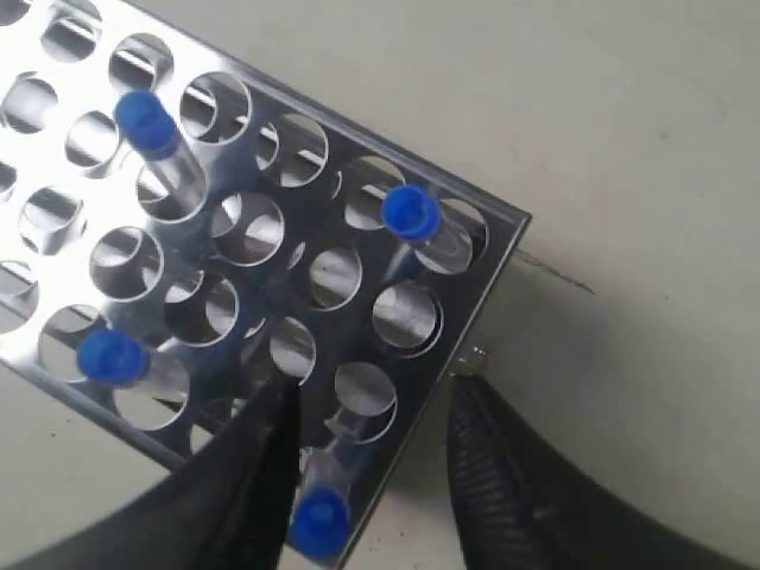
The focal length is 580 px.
What three-part shift, in the hand's frame, reaches the blue cap @ x=410, y=210? Report lengths in cm. Use a full sentence.
Reaching the blue cap @ x=410, y=210 means the fingers travel 1 cm right, 4 cm up and 3 cm forward.
